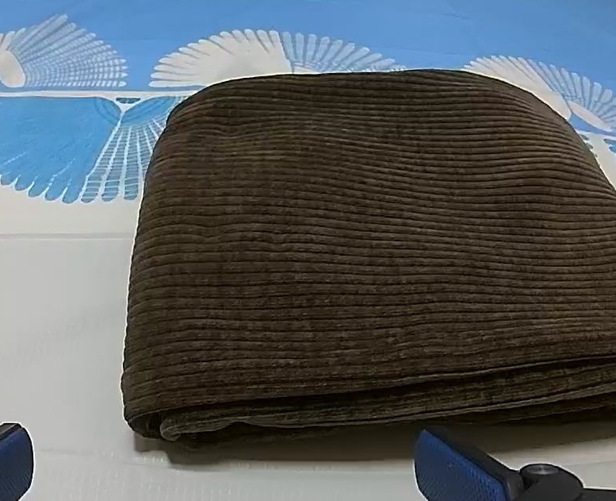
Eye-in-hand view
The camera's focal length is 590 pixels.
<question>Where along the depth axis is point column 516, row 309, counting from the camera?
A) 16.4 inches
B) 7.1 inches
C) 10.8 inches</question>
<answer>C)</answer>
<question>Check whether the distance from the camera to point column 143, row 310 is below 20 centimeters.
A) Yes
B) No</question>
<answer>B)</answer>
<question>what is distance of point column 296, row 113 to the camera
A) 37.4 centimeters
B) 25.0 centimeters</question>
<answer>A)</answer>
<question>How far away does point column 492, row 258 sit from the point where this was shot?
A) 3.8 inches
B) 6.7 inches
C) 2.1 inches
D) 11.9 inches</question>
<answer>D)</answer>
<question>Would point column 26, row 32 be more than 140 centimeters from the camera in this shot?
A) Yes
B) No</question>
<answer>B)</answer>
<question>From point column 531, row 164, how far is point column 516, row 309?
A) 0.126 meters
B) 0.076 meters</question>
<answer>A)</answer>
